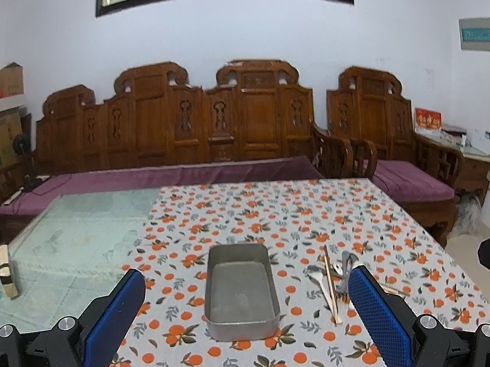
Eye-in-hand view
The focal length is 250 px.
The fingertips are 28.9 centimeters off the tabletop.
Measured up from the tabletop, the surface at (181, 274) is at 0.0 centimeters.
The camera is 37.9 centimeters above the tabletop.
